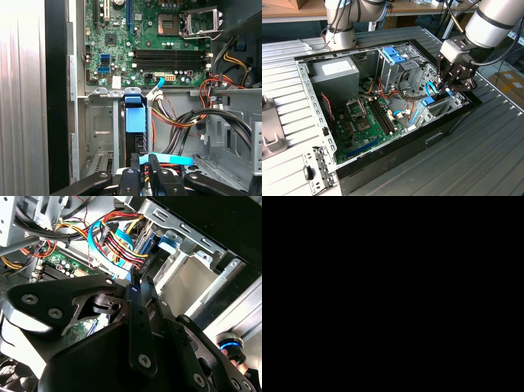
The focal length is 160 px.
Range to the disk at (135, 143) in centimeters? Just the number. 17.8
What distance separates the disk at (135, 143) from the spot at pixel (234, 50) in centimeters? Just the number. 30.6
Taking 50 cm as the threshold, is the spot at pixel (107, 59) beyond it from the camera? No
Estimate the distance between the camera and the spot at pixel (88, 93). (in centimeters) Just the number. 31.3
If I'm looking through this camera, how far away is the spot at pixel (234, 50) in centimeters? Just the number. 33.7
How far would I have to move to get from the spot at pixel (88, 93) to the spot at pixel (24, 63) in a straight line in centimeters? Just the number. 14.2
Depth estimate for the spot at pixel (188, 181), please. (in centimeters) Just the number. 10.4
